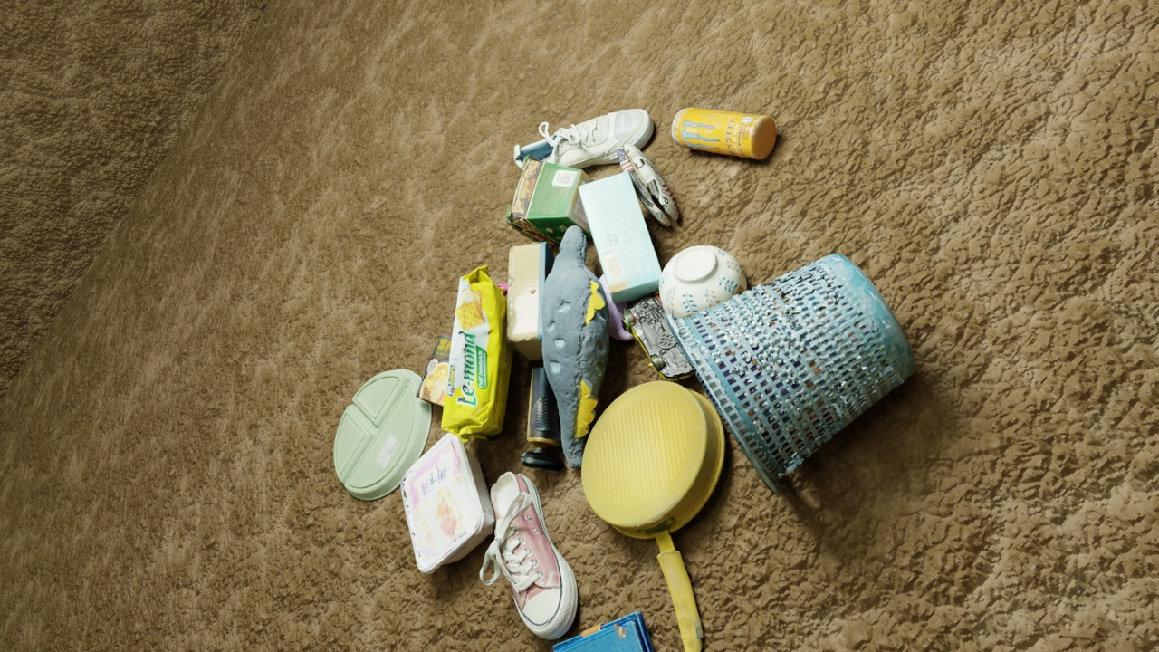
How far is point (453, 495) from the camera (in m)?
1.176
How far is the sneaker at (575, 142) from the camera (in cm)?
132.2
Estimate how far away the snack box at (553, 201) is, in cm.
127.3
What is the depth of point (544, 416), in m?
1.145
